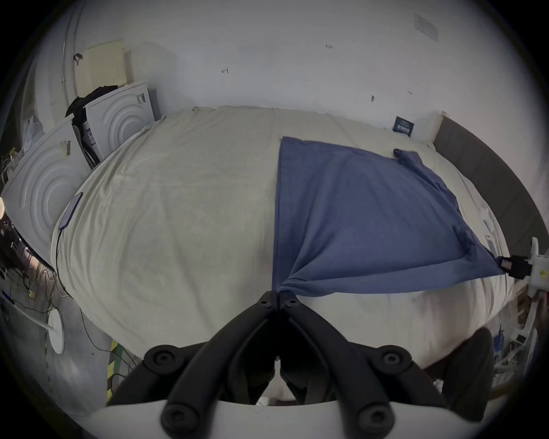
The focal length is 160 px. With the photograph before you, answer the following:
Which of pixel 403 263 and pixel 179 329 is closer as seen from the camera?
pixel 179 329

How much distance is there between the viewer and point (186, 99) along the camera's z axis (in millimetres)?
878

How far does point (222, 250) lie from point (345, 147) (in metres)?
0.455

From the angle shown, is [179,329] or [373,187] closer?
[179,329]

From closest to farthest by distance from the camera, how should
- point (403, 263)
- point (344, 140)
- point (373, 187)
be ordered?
point (403, 263) → point (373, 187) → point (344, 140)

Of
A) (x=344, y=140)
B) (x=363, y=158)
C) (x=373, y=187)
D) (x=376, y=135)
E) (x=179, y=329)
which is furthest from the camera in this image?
(x=376, y=135)

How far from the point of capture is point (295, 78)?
2.461 ft

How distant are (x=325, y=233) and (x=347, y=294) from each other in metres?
0.096

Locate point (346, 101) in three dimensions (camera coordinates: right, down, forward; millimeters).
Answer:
(462, -767, 810)

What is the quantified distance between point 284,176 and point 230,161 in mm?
144

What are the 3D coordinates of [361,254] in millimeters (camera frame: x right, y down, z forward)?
(129, 52, 219)

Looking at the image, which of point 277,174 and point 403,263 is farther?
point 277,174

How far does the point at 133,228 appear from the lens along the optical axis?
23.6 cm

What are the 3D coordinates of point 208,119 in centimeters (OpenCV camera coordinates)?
(-30.9, -47.1, 62.9)

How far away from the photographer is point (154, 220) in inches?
9.88

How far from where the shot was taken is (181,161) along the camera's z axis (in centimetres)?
37.1

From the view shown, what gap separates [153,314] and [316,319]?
220 mm

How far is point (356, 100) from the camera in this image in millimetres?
787

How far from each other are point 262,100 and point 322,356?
1.192m

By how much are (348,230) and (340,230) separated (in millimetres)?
15

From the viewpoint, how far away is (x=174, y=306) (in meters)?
0.169

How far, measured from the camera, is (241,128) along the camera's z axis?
1.712 ft

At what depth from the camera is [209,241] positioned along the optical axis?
0.760 ft
